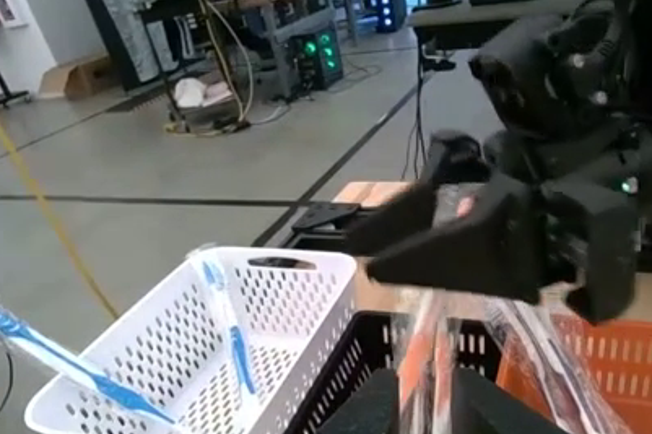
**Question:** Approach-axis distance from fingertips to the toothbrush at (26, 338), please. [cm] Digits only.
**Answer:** 19.1

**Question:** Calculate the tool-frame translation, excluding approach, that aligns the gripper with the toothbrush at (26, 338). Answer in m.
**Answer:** 0.220 to the left and 0.078 down

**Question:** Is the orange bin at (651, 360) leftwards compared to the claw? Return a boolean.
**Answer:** False

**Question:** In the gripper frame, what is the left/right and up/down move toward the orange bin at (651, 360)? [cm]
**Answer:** 15.9 to the right and 9.0 down

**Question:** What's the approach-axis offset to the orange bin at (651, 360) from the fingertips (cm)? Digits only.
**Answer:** 18.9

